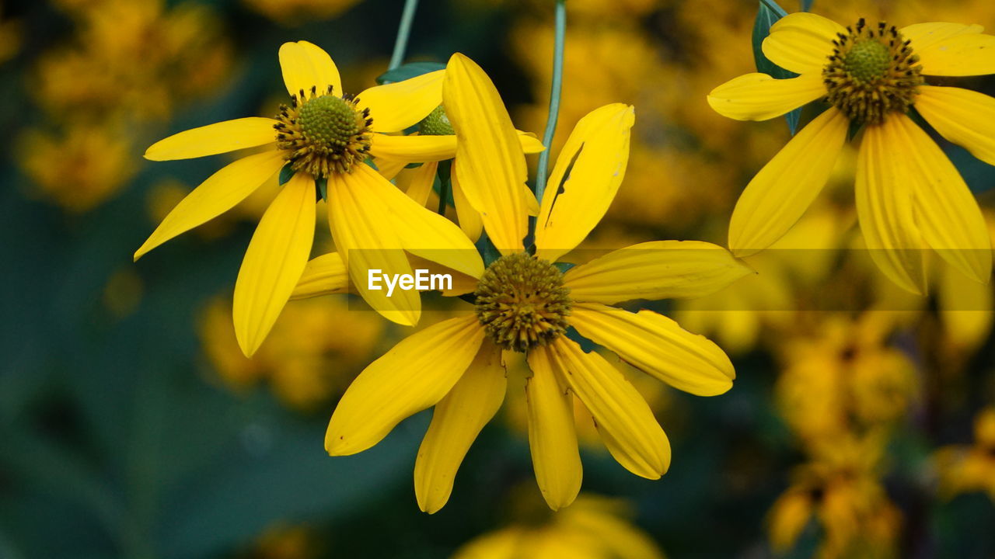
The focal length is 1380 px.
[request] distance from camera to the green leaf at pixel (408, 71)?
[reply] roughly 10.0 inches
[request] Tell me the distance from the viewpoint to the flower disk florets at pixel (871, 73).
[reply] roughly 9.9 inches
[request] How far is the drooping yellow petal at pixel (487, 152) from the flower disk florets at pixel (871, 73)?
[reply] roughly 2.9 inches
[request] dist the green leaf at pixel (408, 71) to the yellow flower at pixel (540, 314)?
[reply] roughly 2.1 inches
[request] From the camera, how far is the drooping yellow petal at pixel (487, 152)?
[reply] roughly 9.2 inches
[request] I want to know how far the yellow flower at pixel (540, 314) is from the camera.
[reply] roughly 9.4 inches
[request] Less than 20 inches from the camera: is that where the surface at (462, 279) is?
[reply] yes
